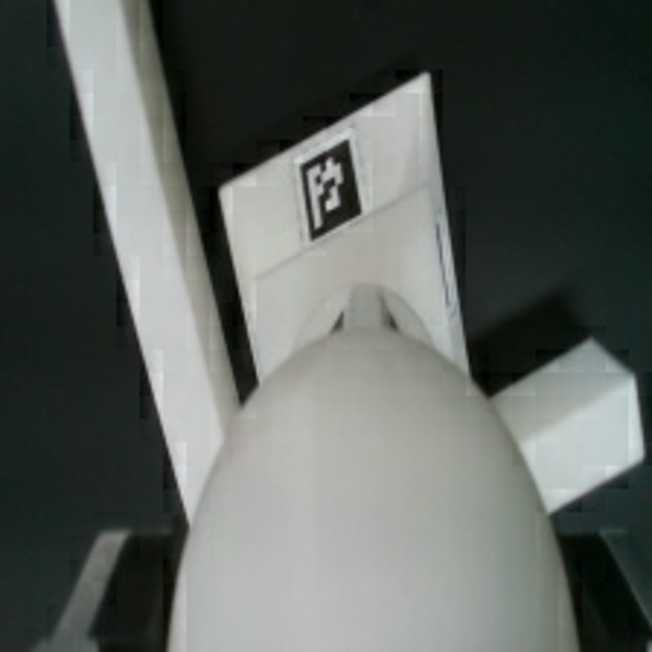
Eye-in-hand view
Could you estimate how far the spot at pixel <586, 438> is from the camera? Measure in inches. 6.9
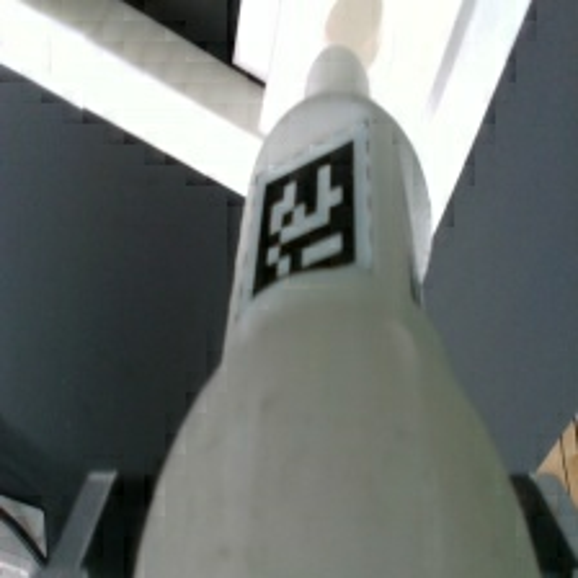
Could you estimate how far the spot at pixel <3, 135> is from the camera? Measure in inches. 9.1
